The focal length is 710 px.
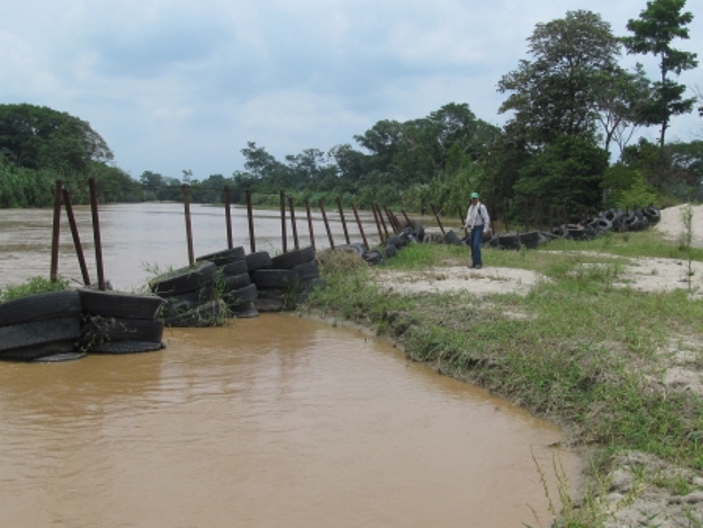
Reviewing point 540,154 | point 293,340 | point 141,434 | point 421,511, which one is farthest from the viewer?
point 540,154

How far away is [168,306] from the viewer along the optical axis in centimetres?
1008

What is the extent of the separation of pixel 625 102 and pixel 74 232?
32723mm

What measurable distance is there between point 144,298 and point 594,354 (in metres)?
5.14

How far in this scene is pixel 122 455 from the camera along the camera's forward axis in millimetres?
5189

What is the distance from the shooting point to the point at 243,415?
242 inches

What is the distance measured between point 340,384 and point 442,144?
61150mm

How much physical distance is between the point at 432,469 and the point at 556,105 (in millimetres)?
30853

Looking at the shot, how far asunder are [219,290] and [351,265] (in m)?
3.52

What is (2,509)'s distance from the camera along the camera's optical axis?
14.1 feet

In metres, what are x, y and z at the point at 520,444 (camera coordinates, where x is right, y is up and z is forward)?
(1.33, -1.41, 5.54)

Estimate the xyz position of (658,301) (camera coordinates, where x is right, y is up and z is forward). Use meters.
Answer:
(3.93, -0.48, 8.99)

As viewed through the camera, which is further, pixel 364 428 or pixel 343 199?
pixel 343 199

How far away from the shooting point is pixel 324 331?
1027 centimetres

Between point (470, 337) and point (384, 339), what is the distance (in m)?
1.82

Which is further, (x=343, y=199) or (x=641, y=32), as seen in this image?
(x=343, y=199)

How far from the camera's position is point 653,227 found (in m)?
28.1

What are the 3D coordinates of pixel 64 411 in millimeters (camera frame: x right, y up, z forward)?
(-2494, -1283, 6236)

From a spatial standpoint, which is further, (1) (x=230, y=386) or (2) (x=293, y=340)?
(2) (x=293, y=340)

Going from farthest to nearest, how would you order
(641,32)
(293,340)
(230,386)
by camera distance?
(641,32), (293,340), (230,386)

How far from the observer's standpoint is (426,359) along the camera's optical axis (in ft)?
26.5

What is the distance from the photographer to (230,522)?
4.18 meters

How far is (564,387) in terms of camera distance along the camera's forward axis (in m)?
6.19
